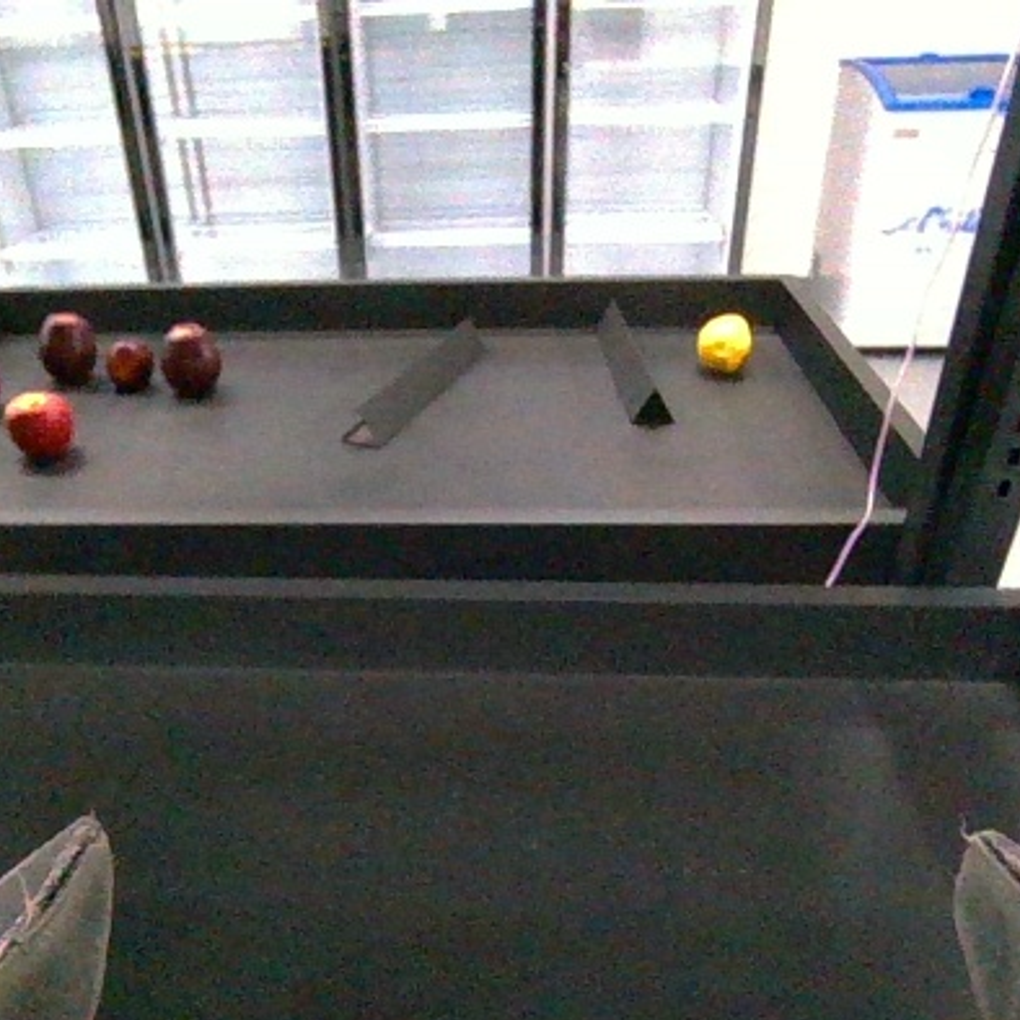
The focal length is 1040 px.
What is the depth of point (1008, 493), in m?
0.774
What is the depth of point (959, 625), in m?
0.773
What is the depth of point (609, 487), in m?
1.078
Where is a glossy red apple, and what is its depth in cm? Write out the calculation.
Position in the image: (192, 363)
Endpoints: (191, 322), (191, 397)
Apparent size = 397 − 322 = 75 px
True size ≈ 9.7 cm
Depth = focal length × true size ÷ apparent size = 1040 × 9.7 ÷ 75 = 134.5 cm
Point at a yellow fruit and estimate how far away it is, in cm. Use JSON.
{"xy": [726, 337], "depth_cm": 133.1}
